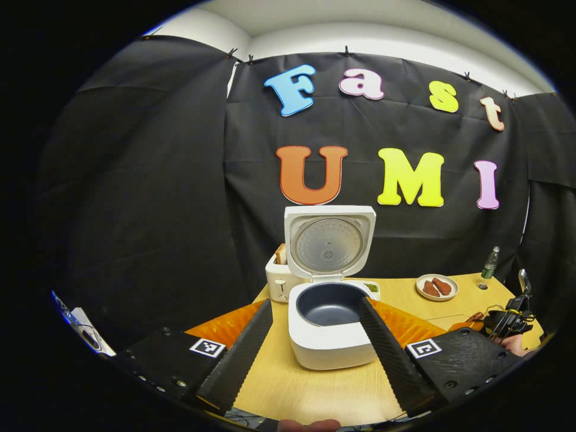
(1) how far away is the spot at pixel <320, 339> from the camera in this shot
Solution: 274 millimetres
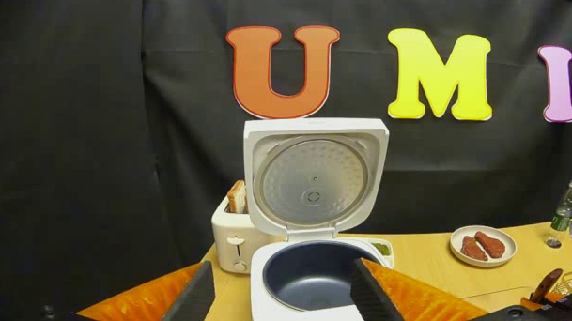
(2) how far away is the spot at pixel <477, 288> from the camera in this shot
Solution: 468 millimetres
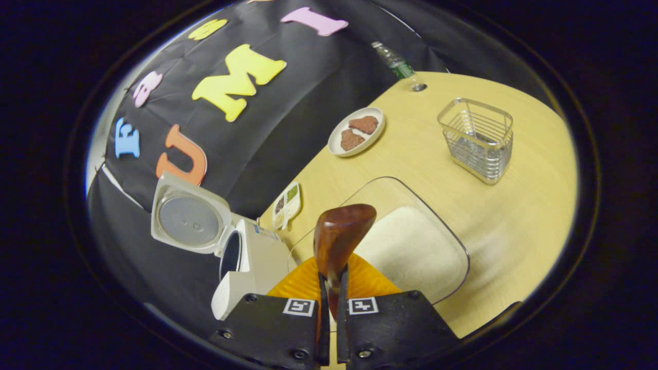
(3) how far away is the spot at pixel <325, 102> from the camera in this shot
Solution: 595 millimetres
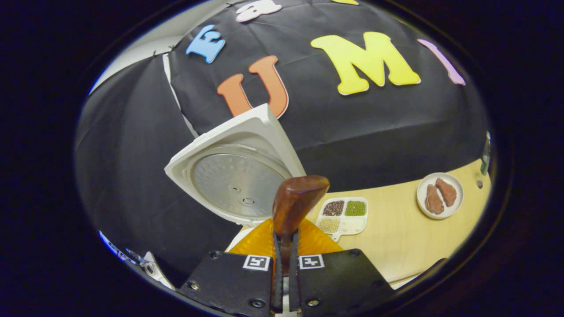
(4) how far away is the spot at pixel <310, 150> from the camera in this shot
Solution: 557 millimetres
